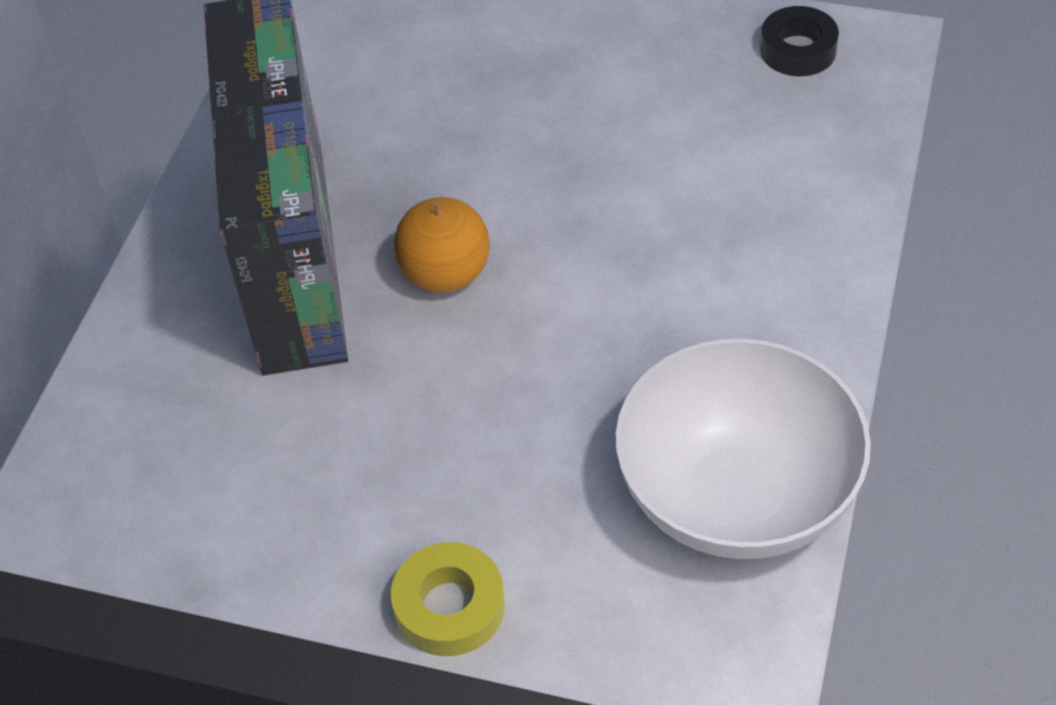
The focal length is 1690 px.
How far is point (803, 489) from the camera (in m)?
1.031
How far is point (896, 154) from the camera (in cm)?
120.7
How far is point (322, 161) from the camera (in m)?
1.213
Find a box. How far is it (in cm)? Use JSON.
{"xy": [272, 186], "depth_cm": 101.9}
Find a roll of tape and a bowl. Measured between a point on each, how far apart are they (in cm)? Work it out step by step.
Roll of tape: at (459, 624), depth ~ 97.2 cm
Bowl: at (742, 447), depth ~ 105.5 cm
Difference across the image ~ 19.8 cm
Depth difference = 105.5 - 97.2 = 8.3 cm
Distance = sqrt(difference across the image**2 + depth difference**2) = sqrt(19.8**2 + 8.3**2) = 21.5 cm
